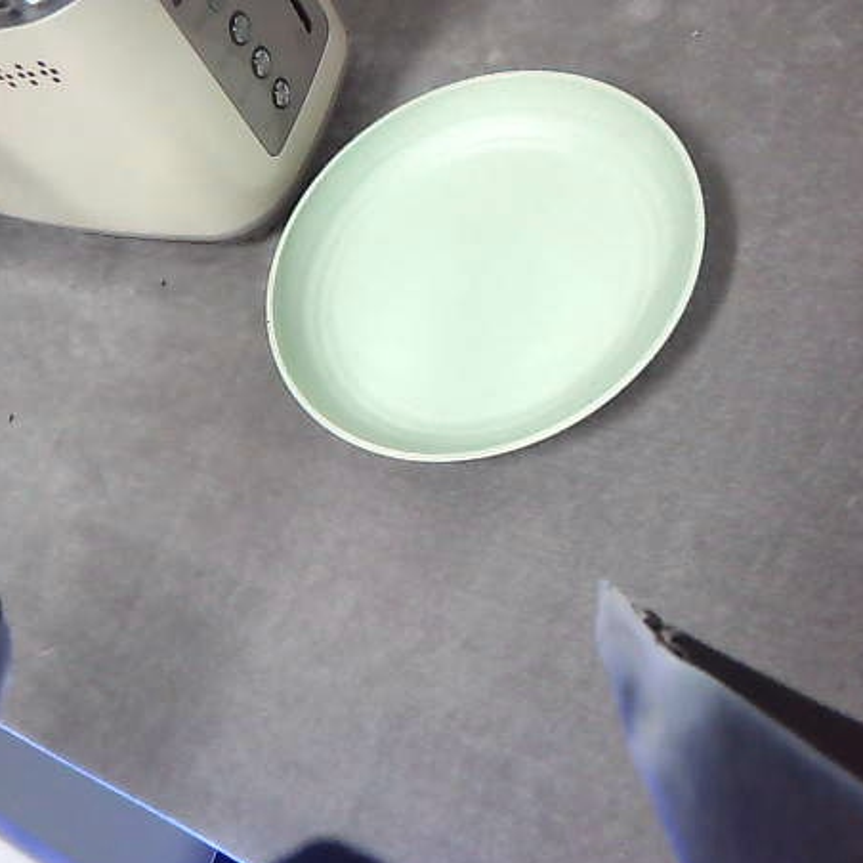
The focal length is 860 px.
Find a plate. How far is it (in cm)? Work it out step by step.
Position in the image: (485, 262)
Opposite edges: (278, 369), (690, 164)
Span in pixels = √((690 - 278)² + (369 - 164)²) = 460 px
True span ≈ 19.8 cm
Distance = focal length × true span / span in pixels = 860 × 19.8 / 460 = 37.0 cm
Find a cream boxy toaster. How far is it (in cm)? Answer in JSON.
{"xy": [168, 119], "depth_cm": 38.5}
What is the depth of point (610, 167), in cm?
37.8
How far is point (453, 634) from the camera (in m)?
0.357
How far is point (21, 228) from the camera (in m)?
0.566
